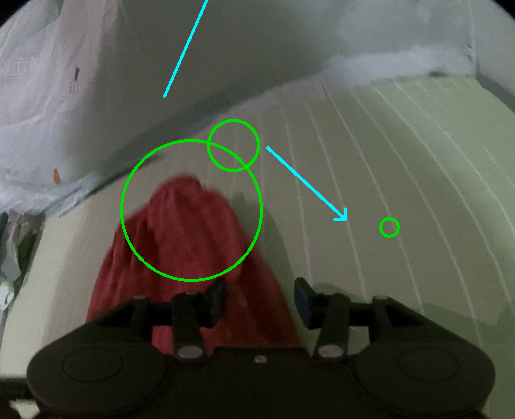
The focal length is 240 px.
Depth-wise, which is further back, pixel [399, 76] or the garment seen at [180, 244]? Pixel [399, 76].
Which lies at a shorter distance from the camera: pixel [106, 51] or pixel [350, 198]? Pixel [350, 198].
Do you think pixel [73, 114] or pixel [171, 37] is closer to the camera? Pixel [171, 37].
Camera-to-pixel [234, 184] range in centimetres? Approximately 23.3 cm.
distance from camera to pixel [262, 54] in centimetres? Approximately 28.2 cm.
